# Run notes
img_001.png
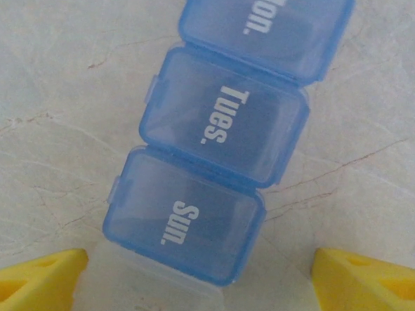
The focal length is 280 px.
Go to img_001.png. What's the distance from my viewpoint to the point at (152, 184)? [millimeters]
77
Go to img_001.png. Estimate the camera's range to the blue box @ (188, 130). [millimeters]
76
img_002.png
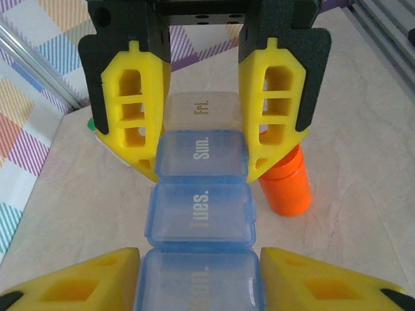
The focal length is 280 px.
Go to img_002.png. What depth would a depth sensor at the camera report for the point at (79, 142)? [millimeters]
631
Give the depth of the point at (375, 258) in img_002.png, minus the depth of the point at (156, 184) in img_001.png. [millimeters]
203
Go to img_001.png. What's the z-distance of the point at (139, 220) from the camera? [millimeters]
76
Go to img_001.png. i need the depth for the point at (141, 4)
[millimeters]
92
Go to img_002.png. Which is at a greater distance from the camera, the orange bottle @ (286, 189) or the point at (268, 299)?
orange bottle @ (286, 189)
